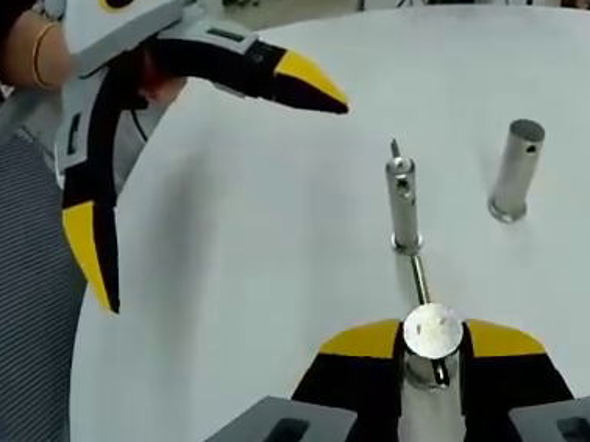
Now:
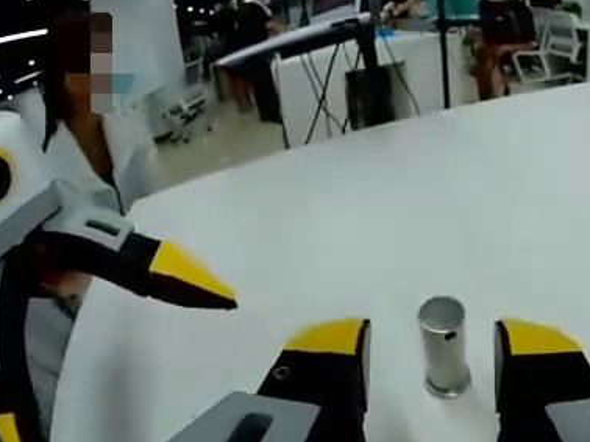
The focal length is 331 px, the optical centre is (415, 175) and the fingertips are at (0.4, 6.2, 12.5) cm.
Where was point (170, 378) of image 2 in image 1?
[240, 189]
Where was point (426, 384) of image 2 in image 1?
[489, 205]
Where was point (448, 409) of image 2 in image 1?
[506, 232]
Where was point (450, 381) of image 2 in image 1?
[510, 207]
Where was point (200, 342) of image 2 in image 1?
[283, 156]
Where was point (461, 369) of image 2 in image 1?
[521, 200]
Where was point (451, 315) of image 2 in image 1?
[534, 133]
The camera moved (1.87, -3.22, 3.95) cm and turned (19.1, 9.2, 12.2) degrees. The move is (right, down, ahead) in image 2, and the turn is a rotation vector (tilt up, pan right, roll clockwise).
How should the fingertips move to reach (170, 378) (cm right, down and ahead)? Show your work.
In image 1: (240, 189)
Lens distortion: too large to triangulate
Depth ≈ 14.6 cm
Right of the camera ≈ -16.8 cm
Down from the camera ≈ 14.0 cm
From the fingertips = (right, down, depth) − fingertips = (-16.8, 14.0, 14.6) − (0.4, 6.2, 12.5) = (-17.2, 7.8, 2.1) cm
If I closed now, would that point be between the fingertips? no
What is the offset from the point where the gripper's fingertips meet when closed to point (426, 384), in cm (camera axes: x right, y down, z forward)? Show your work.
In image 1: (489, 205)
Lens distortion: too large to triangulate
Depth ≈ 15.2 cm
Right of the camera ≈ 0.6 cm
Down from the camera ≈ 11.3 cm
From the fingertips = (right, down, depth) − fingertips = (0.6, 11.3, 15.2) − (0.4, 6.2, 12.5) = (0.2, 5.1, 2.7) cm
If I closed now, would that point be between the fingertips? no
